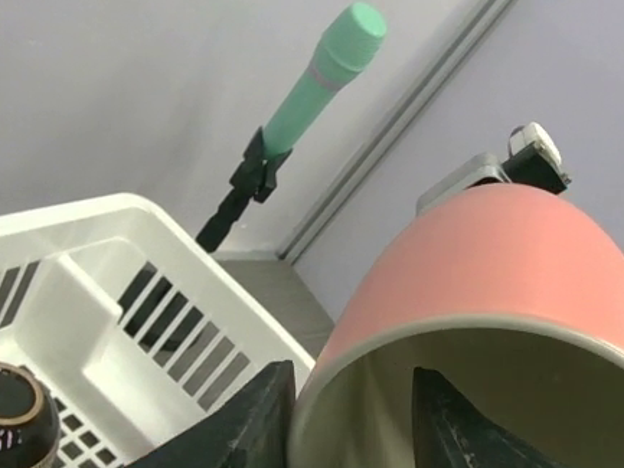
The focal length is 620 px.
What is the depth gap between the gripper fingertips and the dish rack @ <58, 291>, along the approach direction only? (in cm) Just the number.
24.2
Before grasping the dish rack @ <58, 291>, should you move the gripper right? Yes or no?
No
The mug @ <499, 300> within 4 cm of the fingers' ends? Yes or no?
No
